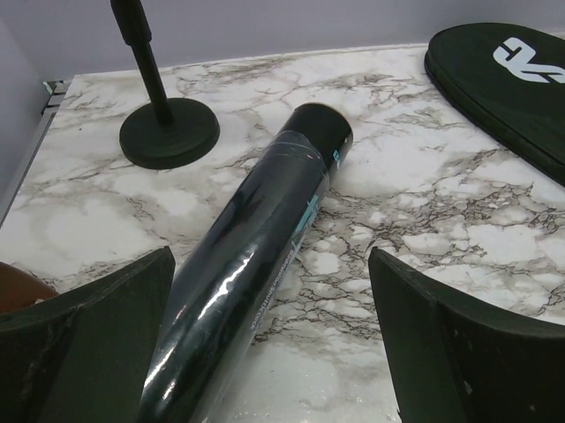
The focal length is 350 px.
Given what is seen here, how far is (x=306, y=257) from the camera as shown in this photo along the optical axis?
0.962 ft

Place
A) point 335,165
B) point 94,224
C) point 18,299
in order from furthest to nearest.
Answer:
point 94,224 → point 335,165 → point 18,299

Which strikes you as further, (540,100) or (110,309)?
(540,100)

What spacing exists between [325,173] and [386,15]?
13.78 inches

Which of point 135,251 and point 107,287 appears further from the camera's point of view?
point 135,251

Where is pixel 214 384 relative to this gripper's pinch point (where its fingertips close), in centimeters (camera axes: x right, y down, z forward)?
(-3.4, 7.9, 4.9)

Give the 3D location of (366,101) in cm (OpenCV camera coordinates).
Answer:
(10.2, -14.2, 42.9)

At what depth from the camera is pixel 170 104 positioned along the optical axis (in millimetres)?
400

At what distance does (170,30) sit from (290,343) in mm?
446

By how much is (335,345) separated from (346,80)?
13.75 inches

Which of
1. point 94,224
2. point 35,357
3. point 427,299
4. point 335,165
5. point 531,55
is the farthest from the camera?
point 531,55

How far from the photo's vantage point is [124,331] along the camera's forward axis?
10.6 cm

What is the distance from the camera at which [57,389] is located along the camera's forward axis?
0.07 meters

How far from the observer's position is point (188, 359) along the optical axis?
0.626 feet

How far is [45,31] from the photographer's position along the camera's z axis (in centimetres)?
44.4

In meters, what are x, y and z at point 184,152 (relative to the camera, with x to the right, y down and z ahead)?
(-0.105, -0.066, 0.359)

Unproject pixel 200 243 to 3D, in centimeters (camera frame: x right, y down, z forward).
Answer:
(-5.8, 1.9, 23.9)

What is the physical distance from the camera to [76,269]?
290mm

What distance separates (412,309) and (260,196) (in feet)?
0.55

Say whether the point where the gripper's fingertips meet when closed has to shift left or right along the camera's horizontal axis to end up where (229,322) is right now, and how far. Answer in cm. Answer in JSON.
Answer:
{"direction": "left", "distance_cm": 2.7}

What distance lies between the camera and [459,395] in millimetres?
74

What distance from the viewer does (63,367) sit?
77 mm

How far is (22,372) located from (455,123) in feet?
1.44

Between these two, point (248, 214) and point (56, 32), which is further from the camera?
point (56, 32)

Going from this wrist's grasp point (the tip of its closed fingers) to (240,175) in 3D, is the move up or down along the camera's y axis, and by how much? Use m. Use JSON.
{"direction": "up", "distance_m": 0.060}

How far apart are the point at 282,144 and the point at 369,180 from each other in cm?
10.9

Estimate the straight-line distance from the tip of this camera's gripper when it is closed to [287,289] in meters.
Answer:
0.13
